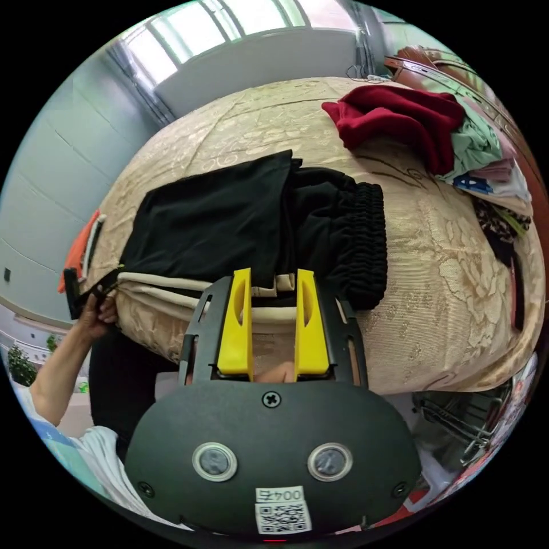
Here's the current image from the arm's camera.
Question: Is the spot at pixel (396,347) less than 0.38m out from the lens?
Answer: Yes

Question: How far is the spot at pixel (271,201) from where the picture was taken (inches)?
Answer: Approximately 11.0in.

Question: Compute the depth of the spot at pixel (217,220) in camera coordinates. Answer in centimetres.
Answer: Estimated at 33.7cm.

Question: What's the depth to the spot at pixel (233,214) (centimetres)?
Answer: Roughly 32.8cm from the viewpoint.

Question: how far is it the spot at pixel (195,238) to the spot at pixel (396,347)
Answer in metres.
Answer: Looks like 0.451m.

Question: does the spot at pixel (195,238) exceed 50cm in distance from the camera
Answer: No

